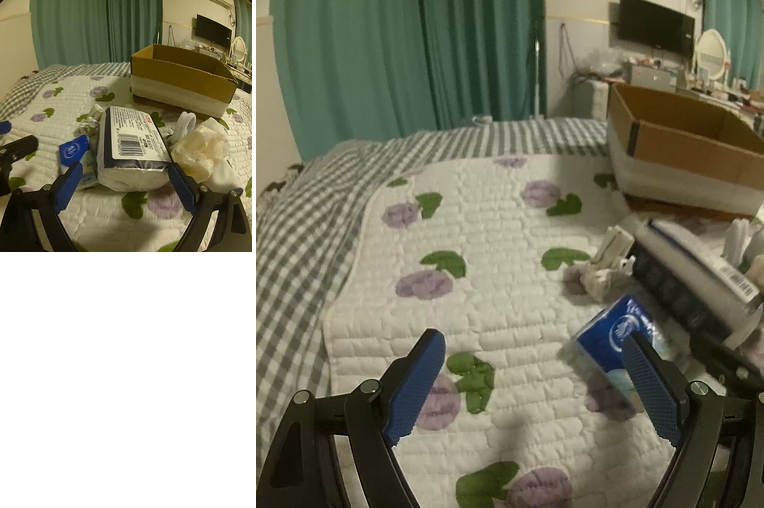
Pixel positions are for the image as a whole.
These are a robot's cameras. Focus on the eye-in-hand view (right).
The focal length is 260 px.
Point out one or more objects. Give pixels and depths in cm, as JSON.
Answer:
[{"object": "blue packet", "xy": [613, 331], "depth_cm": 15.6}]

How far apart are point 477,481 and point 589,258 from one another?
20.6 centimetres

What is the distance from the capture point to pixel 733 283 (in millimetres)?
123

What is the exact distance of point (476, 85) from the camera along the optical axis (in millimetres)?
1760

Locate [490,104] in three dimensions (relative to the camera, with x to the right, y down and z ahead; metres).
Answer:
(-0.181, -1.222, 1.896)

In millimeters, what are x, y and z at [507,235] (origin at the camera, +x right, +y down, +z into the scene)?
(-3, -18, 255)

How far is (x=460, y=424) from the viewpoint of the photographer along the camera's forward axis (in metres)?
0.140

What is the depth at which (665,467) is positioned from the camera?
0.340ft

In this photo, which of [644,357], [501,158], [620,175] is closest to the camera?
[644,357]

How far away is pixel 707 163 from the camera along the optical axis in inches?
8.10

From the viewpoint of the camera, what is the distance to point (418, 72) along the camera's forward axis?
1421 mm

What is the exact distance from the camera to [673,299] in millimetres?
151

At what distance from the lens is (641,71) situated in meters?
1.303

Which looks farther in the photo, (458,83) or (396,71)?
(458,83)

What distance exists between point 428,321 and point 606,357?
0.418 ft

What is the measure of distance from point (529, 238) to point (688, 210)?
201 millimetres

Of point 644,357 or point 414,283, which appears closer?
point 644,357

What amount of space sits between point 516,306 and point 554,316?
0.030 m
